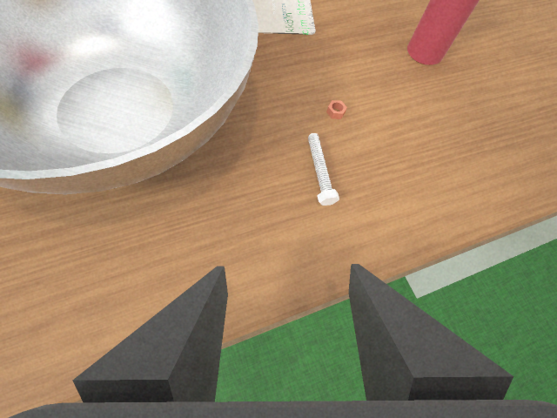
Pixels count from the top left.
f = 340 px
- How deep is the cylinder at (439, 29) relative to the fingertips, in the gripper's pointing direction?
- The cylinder at (439, 29): 13.6 centimetres.
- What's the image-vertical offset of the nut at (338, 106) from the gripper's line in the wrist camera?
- Move 3.7 centimetres up.
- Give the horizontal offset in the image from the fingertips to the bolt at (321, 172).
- My estimate is 1.8 centimetres right.
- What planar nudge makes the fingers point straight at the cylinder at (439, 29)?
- Adjust 9.1 centimetres right and 7.7 centimetres up.
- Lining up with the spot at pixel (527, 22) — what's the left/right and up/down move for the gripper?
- 18.3 centimetres right and 8.2 centimetres up.
